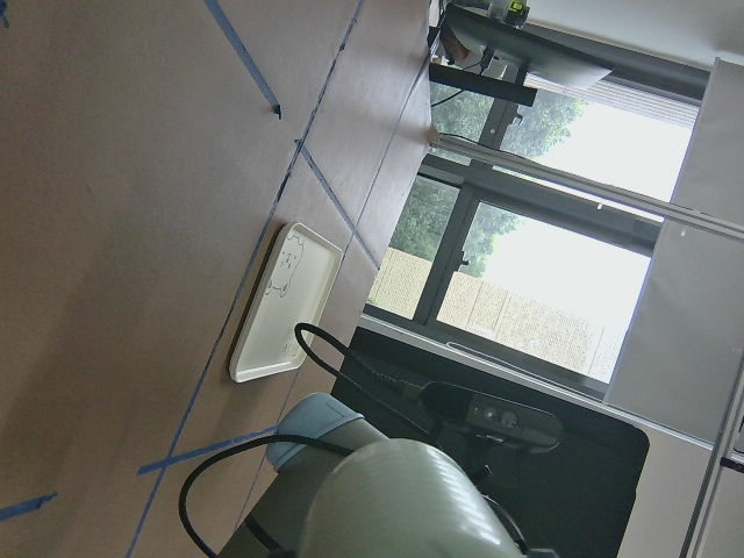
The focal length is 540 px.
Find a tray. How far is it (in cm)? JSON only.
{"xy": [303, 264], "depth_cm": 81.3}
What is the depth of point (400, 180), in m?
1.275
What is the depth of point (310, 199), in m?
0.747
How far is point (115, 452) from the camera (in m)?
0.492
